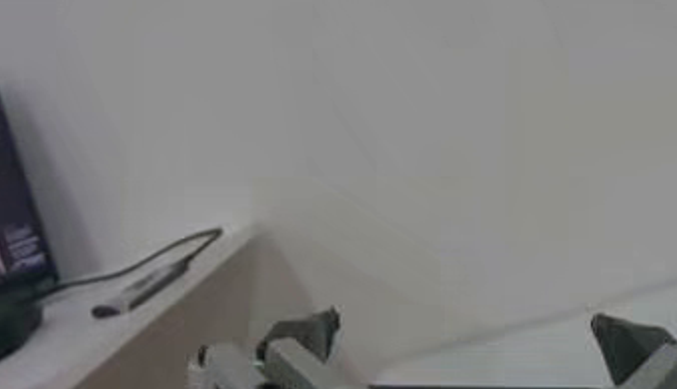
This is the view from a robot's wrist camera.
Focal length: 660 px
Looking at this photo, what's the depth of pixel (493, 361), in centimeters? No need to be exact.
It's 66 cm away.
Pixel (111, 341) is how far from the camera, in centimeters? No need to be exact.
Somewhere near 53 cm.
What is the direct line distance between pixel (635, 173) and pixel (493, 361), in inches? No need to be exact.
Around 10 in.
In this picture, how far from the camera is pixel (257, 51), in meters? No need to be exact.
0.72 m.
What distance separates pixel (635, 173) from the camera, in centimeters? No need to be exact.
It's 64 cm away.
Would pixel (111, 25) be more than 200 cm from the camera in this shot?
nope
